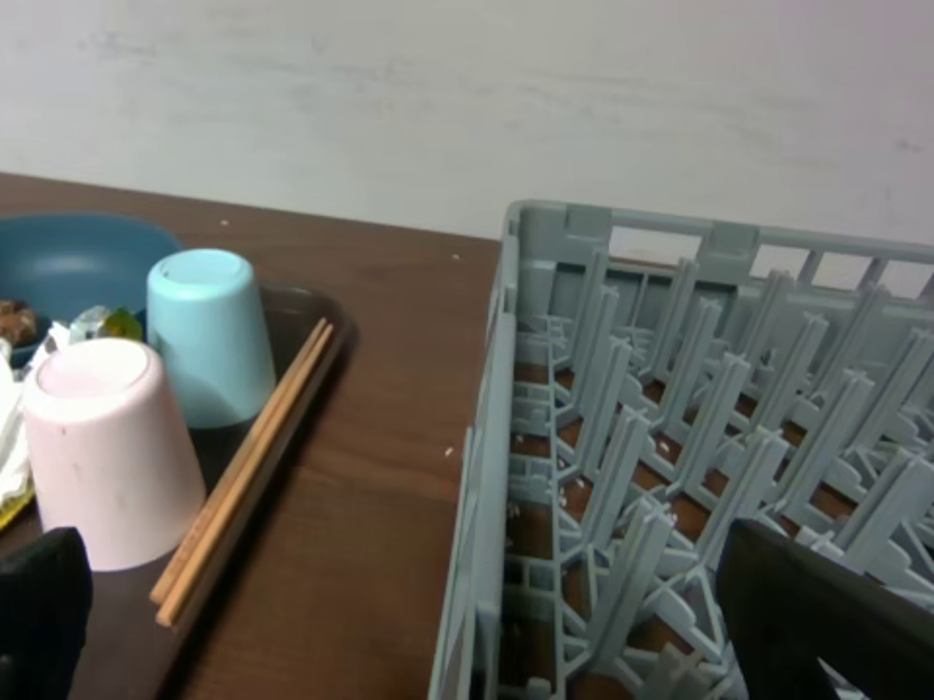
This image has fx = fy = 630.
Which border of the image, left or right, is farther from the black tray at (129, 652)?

right

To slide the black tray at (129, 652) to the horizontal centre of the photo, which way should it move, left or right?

right

